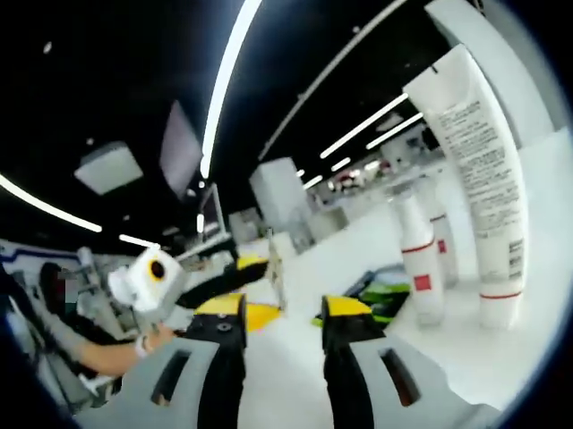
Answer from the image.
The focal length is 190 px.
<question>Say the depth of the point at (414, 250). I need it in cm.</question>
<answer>11.4 cm</answer>
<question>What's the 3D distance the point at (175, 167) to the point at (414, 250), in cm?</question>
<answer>119.8 cm</answer>
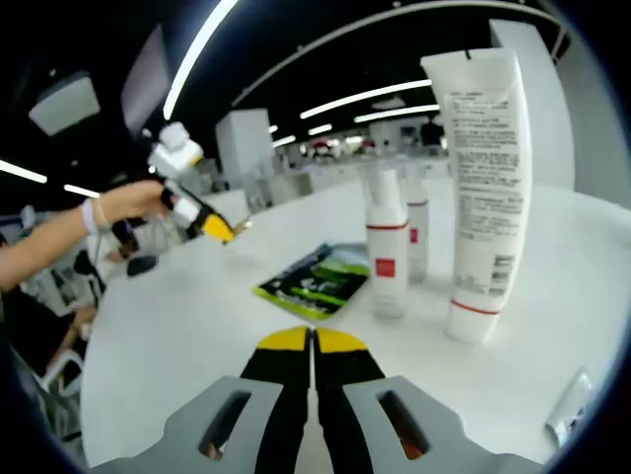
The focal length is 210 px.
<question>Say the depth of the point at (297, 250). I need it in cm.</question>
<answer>34.3 cm</answer>
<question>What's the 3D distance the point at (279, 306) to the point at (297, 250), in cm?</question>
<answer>14.5 cm</answer>
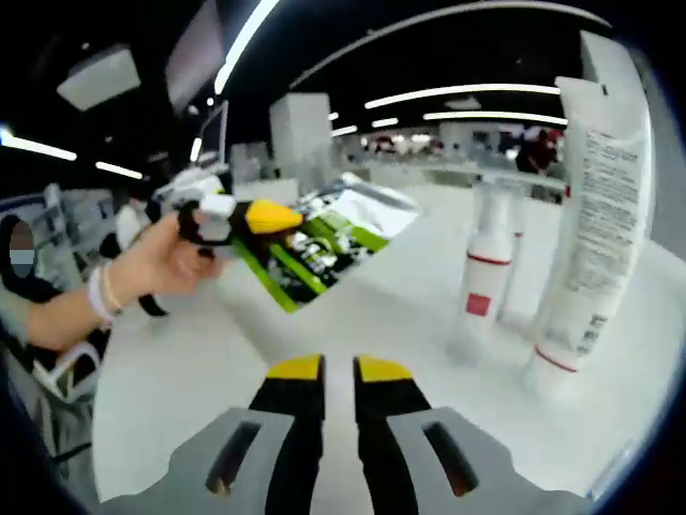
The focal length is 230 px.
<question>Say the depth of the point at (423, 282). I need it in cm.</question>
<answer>24.9 cm</answer>
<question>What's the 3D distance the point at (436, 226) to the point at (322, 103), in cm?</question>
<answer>428.2 cm</answer>
